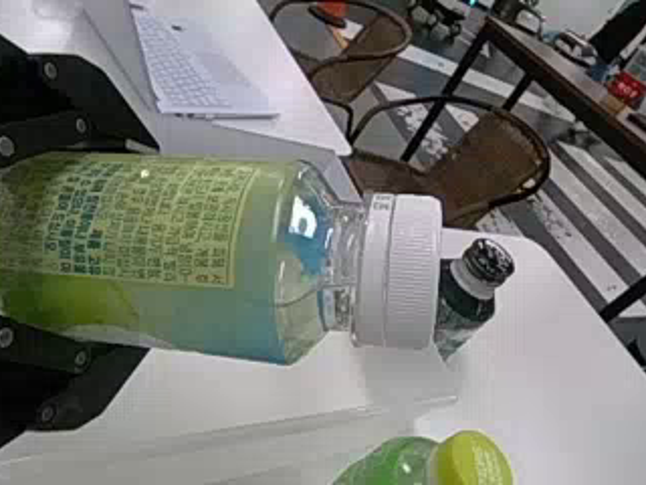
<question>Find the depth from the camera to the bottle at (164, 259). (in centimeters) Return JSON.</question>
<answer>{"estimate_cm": 10.9}</answer>
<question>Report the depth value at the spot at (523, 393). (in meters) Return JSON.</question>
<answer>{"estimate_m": 0.430}</answer>
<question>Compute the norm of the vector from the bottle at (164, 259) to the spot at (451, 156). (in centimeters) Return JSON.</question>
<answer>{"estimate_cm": 152.8}</answer>
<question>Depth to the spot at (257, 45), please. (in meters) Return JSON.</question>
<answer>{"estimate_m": 1.072}</answer>
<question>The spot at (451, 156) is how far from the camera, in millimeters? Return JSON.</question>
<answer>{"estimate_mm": 1523}</answer>
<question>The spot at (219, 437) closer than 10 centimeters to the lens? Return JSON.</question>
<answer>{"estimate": false}</answer>
